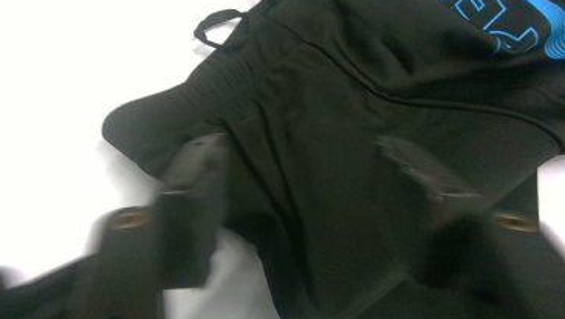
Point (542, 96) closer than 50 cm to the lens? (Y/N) Y
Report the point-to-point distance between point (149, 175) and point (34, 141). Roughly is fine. About 6 cm
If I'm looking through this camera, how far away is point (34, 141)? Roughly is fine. About 17 cm
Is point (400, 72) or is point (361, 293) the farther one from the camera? Point (400, 72)
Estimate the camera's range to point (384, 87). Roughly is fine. About 20 cm
